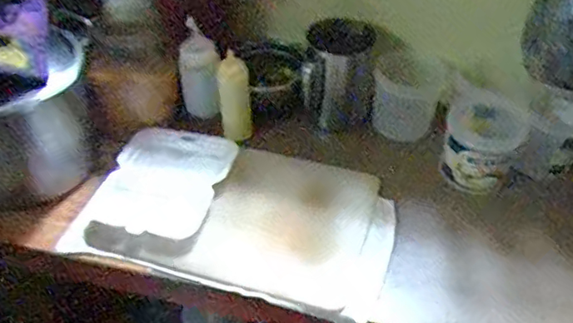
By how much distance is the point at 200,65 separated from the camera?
0.903m

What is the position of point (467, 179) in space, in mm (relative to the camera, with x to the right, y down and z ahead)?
(269, 27, 842)

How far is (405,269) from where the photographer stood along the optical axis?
0.786 meters

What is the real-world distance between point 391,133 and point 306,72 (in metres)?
0.225

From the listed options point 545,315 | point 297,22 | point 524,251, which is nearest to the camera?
point 545,315

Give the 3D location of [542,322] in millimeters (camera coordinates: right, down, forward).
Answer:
(329, 207, 727)

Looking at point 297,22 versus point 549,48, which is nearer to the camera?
point 549,48

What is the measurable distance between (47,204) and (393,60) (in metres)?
0.603

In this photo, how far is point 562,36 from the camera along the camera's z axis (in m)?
0.743

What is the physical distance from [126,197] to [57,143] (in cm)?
13.8

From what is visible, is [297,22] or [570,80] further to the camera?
[297,22]

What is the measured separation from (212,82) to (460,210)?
421mm

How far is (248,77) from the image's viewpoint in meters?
0.886

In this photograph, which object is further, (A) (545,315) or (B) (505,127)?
(B) (505,127)

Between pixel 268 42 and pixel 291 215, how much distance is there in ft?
0.923

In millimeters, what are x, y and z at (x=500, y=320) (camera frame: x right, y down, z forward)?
(279, 208, 738)

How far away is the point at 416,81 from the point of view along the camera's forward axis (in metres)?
0.973

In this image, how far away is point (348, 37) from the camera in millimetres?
906

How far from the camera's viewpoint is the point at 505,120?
33.21 inches

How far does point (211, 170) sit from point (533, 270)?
20.18 inches

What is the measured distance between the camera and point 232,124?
96.6cm

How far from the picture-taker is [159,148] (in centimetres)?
89.4

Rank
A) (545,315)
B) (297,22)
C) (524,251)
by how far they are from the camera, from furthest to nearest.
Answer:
(297,22) > (524,251) > (545,315)
